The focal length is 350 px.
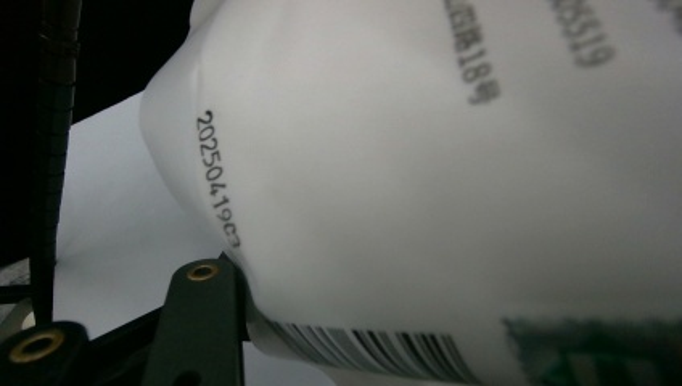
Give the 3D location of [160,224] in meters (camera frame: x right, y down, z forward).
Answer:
(-0.100, 0.018, 0.193)

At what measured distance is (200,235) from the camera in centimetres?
18.0

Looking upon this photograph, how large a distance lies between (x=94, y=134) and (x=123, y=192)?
0.333 feet

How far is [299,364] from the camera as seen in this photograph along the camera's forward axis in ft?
0.410

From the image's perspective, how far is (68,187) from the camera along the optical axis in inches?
9.55

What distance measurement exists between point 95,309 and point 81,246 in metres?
0.052

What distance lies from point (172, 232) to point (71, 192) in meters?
0.109

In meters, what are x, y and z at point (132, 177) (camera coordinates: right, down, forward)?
(-0.138, -0.010, 0.232)

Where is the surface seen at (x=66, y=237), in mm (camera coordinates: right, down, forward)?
(-163, 27, 206)

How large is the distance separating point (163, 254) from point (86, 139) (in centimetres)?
17.8

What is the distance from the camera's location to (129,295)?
0.539 feet

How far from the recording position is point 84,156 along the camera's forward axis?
10.45 inches

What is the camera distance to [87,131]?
0.963ft

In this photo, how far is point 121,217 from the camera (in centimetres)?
20.6

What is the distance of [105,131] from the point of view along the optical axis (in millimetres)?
286

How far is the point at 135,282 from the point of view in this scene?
0.169m
